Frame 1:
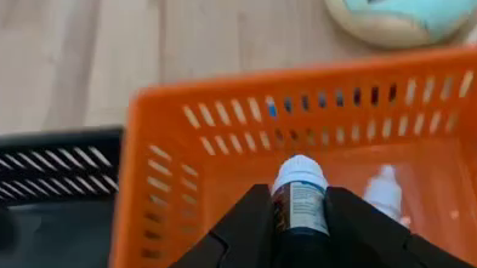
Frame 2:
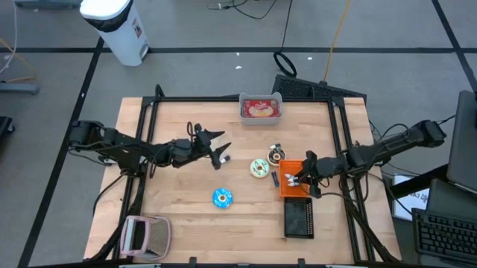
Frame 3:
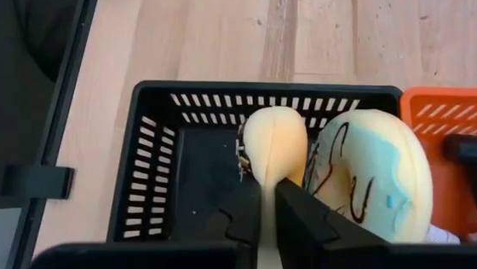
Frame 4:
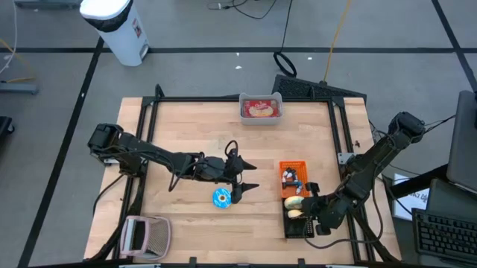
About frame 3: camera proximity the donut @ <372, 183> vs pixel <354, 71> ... The donut @ <372, 183>
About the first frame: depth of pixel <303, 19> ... 9 inches
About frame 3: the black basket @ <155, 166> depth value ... 7 inches
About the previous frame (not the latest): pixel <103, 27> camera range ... 10 inches
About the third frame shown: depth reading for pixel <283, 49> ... 9 inches
